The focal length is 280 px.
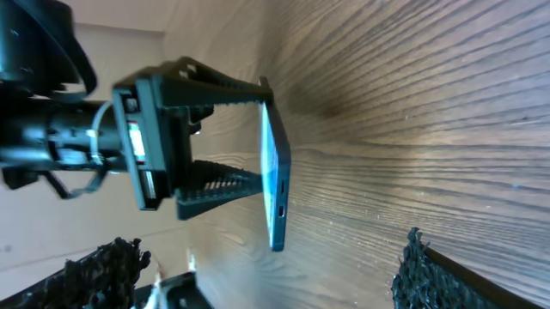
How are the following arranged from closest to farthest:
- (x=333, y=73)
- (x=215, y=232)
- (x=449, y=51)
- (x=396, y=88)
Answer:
(x=449, y=51)
(x=396, y=88)
(x=333, y=73)
(x=215, y=232)

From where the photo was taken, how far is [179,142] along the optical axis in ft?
0.766

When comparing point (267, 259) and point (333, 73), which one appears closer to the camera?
point (333, 73)

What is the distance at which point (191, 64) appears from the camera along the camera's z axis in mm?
206

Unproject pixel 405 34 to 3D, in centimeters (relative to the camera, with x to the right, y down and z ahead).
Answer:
(9.4, -8.4, 19.7)

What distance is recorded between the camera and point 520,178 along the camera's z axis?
0.152 meters

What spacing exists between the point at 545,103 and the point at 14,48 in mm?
312

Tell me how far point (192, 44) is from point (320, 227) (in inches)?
19.36

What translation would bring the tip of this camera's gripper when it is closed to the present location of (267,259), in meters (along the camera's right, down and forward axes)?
(-0.007, 0.130, 0.336)

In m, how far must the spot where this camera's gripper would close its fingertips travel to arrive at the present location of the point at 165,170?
0.130

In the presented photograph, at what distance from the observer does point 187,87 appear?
0.177 m

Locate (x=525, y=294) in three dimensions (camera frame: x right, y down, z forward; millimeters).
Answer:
(143, 80, 157)

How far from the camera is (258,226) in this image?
445mm

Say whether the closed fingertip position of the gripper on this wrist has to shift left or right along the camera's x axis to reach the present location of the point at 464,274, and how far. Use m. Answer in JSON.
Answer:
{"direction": "right", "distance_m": 0.049}

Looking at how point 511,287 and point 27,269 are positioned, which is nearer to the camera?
point 511,287

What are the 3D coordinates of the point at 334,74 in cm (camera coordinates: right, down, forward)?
(5.8, -7.4, 26.0)

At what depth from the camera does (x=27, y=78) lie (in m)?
0.188

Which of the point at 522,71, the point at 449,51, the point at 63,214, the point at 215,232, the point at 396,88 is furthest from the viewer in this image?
the point at 63,214

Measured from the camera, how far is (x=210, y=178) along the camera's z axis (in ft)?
0.821

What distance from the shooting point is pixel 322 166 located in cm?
29.2

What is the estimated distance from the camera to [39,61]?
7.48 inches

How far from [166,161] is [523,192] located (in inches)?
8.54

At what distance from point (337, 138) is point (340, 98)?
0.038m

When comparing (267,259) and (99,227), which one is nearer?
(267,259)

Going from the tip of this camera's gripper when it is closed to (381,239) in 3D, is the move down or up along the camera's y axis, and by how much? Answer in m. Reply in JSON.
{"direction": "down", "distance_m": 0.039}

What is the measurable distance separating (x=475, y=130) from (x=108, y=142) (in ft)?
0.784
